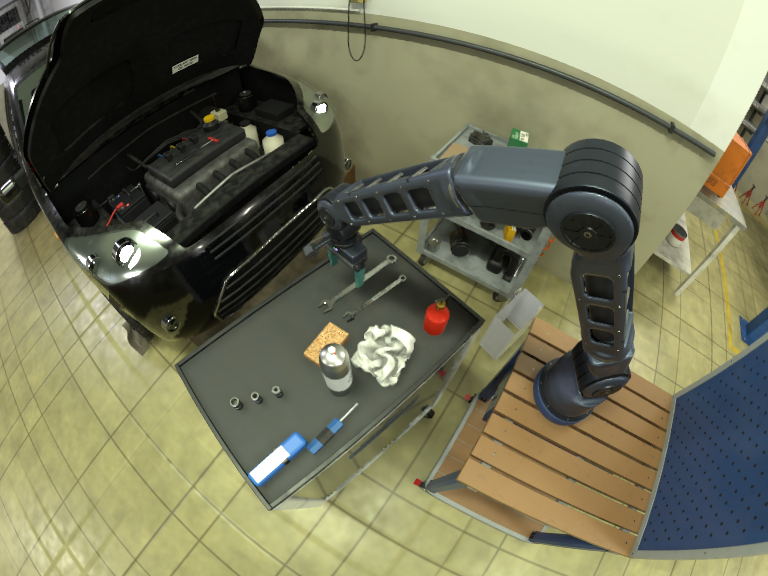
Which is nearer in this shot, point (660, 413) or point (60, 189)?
point (660, 413)

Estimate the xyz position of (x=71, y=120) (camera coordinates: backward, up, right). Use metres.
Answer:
(-0.990, 0.748, -1.396)

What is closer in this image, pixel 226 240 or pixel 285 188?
pixel 226 240

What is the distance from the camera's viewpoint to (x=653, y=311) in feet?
6.771

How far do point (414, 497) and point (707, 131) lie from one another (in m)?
2.205

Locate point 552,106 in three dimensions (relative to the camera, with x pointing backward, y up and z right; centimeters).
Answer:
(-144.5, 90.5, 84.0)

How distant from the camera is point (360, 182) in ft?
2.187

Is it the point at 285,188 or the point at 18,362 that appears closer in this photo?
the point at 285,188

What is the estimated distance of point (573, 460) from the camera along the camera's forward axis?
779 millimetres

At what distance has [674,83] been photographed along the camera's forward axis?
97.2cm

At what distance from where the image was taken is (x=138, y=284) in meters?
1.152

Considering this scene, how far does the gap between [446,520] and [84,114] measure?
99.55 inches

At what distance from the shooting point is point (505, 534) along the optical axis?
1315 millimetres

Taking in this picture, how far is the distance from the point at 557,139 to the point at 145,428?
8.894ft

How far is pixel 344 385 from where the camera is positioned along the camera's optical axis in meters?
0.744

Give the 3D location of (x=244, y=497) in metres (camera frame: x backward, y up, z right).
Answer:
(-1.384, -1.007, -0.671)

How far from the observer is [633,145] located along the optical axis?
4.304 ft

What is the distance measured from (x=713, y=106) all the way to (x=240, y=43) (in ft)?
8.117

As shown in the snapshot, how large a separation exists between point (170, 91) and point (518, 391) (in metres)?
2.210

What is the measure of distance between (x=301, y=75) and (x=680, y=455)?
9.489 ft

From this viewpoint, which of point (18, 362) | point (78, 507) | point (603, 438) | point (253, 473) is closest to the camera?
point (253, 473)

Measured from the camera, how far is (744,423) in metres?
0.475

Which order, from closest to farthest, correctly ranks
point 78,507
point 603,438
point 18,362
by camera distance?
point 603,438
point 78,507
point 18,362
